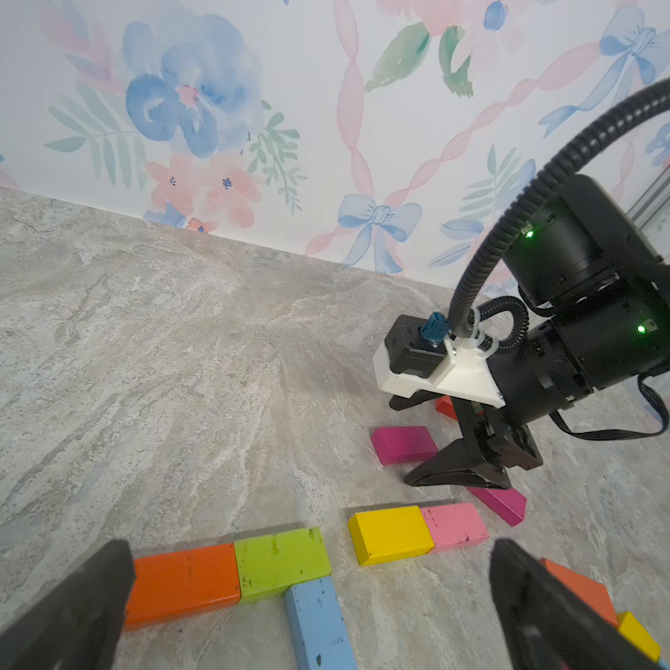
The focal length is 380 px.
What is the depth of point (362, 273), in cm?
57.4
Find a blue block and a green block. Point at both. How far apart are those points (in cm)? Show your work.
Blue block: pixel (319, 623), depth ≈ 21.2 cm
Green block: pixel (282, 559), depth ≈ 22.9 cm
Difference across the image ≈ 3.3 cm
Depth difference = 22.9 − 21.2 = 1.7 cm
Distance = √(difference across the image² + depth difference²) = √(3.3² + 1.7²) = 3.7 cm
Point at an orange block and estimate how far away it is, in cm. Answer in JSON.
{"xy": [182, 582], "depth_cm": 20.2}
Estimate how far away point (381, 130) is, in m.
0.50
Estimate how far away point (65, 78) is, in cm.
38.4
